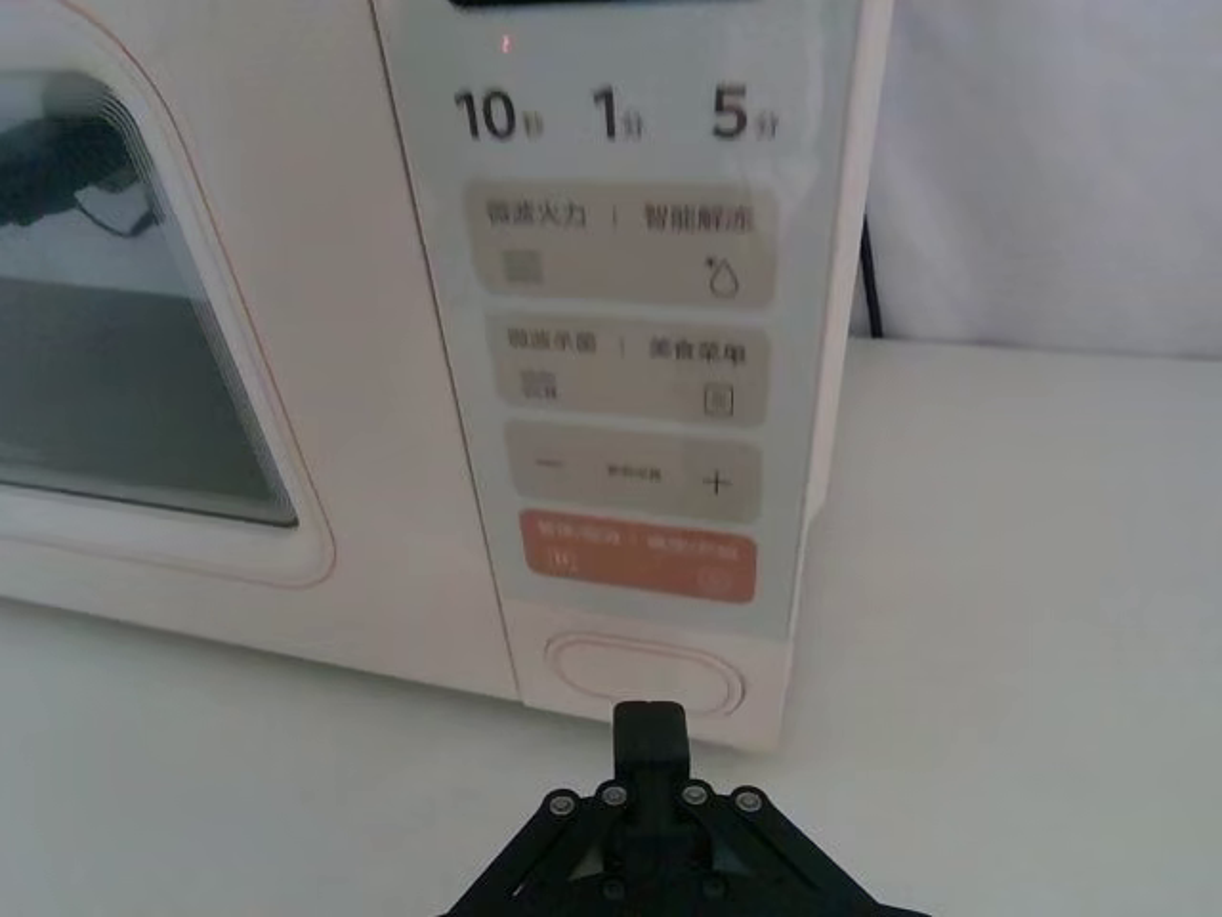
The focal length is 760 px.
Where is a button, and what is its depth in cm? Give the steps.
Pixel: (652, 472)
Edge pixels: (511, 459), (758, 484)
Apparent size = √((758 - 511)² + (484 - 459)²) = 248 px
Real size ≈ 5.7 cm
Distance = focal length · real size / apparent size = 760 · 5.7 / 248 = 17.5 cm
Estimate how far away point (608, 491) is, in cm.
17.4
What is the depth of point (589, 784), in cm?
23.5
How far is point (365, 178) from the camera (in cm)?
14.3
